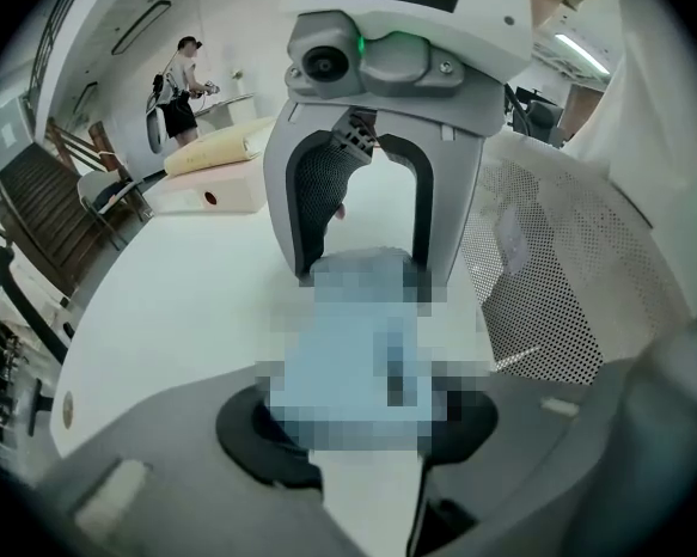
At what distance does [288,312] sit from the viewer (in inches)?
6.13

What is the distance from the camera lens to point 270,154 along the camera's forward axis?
0.105 m

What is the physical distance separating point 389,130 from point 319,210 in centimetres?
7.4

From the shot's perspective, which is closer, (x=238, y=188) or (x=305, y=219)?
(x=305, y=219)

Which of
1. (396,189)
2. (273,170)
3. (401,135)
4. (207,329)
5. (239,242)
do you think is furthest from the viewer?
(396,189)

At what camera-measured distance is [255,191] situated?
8.92 inches

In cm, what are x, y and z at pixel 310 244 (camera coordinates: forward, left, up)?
(13.1, 2.9, 2.5)

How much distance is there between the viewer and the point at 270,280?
0.580 feet

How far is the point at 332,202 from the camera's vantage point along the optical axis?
13.9cm

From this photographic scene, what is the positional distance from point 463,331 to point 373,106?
0.177 metres

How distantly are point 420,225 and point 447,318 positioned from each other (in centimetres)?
8.6

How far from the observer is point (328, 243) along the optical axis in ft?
0.650

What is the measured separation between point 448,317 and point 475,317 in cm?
2.6

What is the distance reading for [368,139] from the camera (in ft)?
0.414

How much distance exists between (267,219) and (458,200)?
0.230m

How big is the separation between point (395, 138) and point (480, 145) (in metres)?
0.050

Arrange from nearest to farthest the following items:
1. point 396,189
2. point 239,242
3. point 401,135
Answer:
point 401,135 < point 239,242 < point 396,189

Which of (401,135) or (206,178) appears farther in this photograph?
(206,178)

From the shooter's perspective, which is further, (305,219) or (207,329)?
(207,329)

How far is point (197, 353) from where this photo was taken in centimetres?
13.6

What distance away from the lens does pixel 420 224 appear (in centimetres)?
10.4

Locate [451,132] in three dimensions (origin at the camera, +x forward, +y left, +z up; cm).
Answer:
(7.5, -5.9, 8.3)

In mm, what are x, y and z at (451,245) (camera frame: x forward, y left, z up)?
(101, -64, 20)
